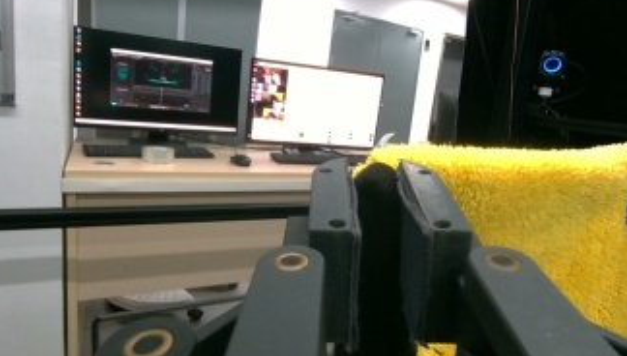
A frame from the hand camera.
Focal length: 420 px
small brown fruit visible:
no
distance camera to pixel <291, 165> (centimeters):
167
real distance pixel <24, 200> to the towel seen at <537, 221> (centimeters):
134
